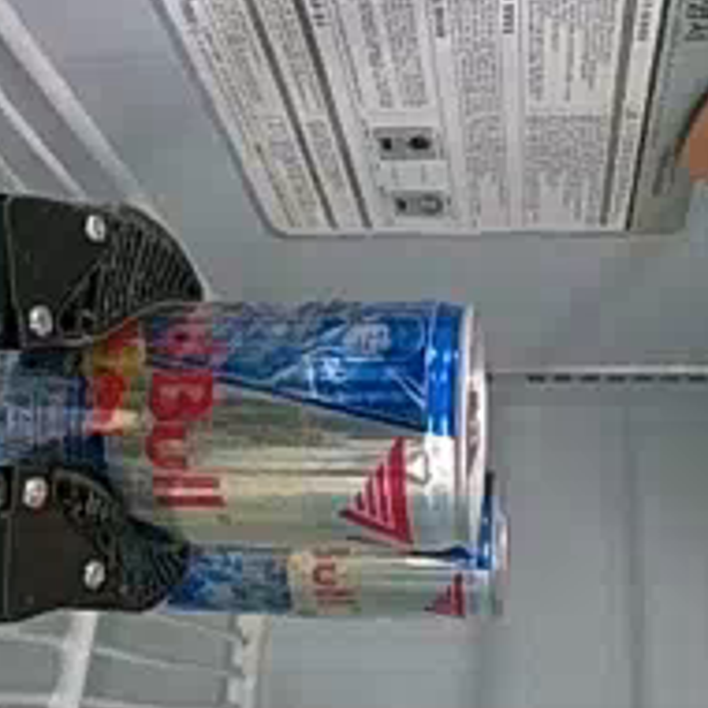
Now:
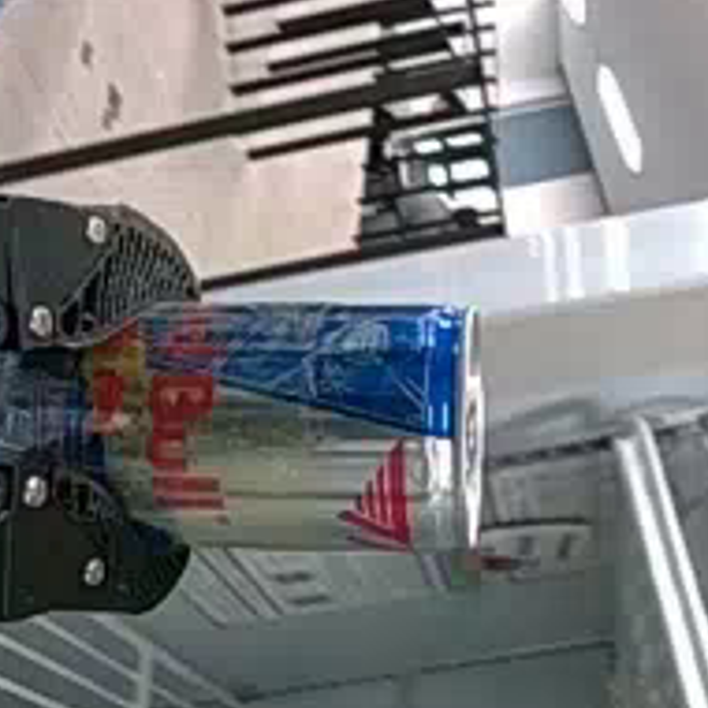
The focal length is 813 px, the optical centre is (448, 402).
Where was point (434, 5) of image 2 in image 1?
out of view
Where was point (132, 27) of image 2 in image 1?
out of view
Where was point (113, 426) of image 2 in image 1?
moved
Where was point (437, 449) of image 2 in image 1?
moved
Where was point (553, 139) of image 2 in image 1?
out of view
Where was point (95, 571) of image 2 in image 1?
on the gripper
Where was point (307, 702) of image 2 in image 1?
hidden
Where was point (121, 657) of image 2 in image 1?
hidden
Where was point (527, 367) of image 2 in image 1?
out of view
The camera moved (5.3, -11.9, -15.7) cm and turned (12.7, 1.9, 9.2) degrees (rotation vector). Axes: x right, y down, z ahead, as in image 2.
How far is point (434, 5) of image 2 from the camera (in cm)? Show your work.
Match in image 1: out of view, so can't triangulate
Depth: about 354.5 cm
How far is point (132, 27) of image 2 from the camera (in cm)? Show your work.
Match in image 1: out of view, so can't triangulate
Depth: about 218.8 cm
